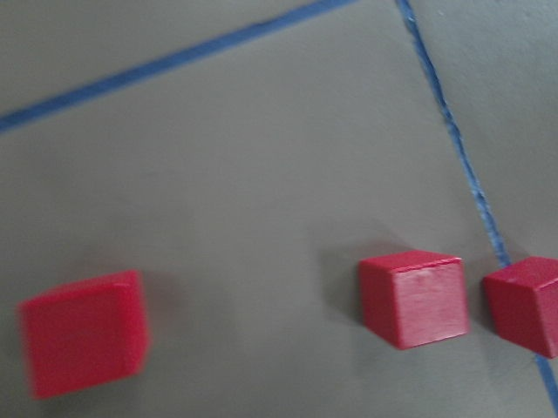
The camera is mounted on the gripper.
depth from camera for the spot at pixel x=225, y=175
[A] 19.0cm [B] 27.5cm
[B] 27.5cm
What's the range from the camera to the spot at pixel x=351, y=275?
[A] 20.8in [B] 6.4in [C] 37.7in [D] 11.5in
[D] 11.5in
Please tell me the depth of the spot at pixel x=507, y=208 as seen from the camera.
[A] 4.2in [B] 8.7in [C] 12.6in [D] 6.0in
[C] 12.6in
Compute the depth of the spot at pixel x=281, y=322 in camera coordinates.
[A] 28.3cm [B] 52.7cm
[A] 28.3cm
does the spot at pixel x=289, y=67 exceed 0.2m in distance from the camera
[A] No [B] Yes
[B] Yes
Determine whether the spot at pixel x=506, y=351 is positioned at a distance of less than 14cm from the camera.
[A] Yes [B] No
[B] No
